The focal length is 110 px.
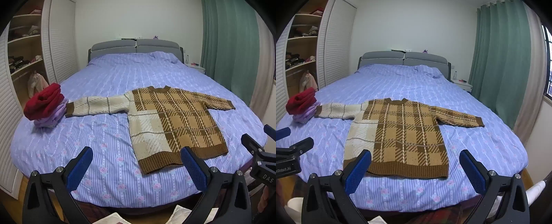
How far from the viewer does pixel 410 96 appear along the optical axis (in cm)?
70.6

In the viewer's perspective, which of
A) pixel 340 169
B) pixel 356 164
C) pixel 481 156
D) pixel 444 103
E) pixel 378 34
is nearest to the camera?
pixel 356 164

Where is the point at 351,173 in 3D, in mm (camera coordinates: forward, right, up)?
(63, -49, -42)

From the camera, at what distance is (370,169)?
266 mm

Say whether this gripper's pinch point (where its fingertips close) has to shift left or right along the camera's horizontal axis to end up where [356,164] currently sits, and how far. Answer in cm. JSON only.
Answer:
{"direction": "left", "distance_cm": 5.1}

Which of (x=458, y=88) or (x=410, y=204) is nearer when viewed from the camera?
(x=410, y=204)

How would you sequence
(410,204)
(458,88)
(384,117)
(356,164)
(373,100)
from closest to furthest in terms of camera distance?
(356,164) → (410,204) → (384,117) → (373,100) → (458,88)

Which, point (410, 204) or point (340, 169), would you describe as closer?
point (410, 204)

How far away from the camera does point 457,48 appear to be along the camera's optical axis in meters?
1.867

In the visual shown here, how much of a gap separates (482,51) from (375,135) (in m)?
2.328

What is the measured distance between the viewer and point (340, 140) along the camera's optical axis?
334 mm

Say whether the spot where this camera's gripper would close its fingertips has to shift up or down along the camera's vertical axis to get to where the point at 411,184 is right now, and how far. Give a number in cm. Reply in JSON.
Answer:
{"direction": "down", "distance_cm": 15.1}

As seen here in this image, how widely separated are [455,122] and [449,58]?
6.927 ft

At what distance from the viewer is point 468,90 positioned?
2115 millimetres

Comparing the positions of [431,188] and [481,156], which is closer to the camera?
[431,188]

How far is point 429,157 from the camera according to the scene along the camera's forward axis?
341mm

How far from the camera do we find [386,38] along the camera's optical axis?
175.6cm

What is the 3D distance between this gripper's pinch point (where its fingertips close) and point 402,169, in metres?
0.196

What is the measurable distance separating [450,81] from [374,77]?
1626 millimetres

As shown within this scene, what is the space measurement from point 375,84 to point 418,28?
1.858 m

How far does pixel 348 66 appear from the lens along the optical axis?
1.988m

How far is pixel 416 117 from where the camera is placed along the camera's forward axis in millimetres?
496

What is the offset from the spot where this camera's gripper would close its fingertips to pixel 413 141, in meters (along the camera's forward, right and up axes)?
(0.255, -0.008, -0.048)

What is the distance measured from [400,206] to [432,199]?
0.091 m

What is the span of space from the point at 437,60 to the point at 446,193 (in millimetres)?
2170

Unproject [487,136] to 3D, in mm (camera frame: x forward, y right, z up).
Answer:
(439, 364, -91)

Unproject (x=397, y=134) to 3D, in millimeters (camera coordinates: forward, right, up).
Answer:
(389, -64, -58)
